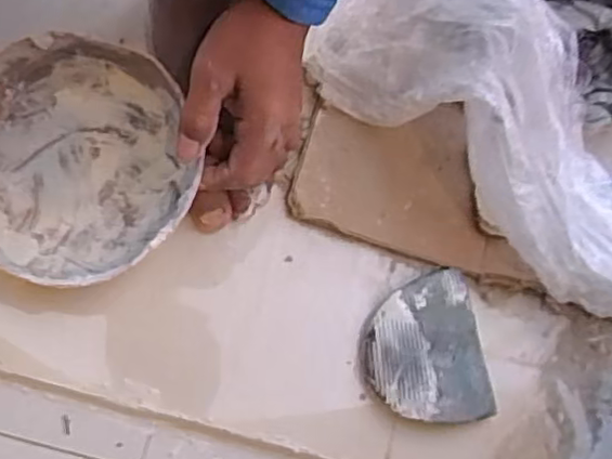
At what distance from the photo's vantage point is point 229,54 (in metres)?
0.42

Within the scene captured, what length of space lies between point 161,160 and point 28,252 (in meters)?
0.12

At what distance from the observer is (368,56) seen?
1.800 ft

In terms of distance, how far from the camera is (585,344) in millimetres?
548

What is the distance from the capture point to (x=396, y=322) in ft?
1.65

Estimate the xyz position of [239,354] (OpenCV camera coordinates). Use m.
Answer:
(-0.049, 0.091, 0.483)

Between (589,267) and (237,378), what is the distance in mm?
246

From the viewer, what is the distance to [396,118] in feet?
1.71

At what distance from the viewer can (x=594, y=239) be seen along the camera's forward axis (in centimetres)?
51.2

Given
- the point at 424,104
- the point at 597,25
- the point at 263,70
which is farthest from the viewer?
the point at 597,25

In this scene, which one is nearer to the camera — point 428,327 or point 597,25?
point 428,327

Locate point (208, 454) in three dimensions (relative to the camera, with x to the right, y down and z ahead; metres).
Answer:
(-0.069, 0.160, 0.466)

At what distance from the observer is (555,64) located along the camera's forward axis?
19.53 inches

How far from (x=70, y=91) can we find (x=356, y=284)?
258 millimetres

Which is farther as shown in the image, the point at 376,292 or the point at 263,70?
the point at 376,292

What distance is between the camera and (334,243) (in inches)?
20.58

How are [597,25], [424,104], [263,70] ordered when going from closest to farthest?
[263,70]
[424,104]
[597,25]

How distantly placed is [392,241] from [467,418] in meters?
0.14

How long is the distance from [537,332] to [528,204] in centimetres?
12.1

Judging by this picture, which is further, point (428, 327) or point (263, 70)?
point (428, 327)

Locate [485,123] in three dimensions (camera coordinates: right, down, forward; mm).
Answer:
(113, -67, 482)

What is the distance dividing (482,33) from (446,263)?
0.16 metres

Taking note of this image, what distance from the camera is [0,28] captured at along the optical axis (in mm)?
524
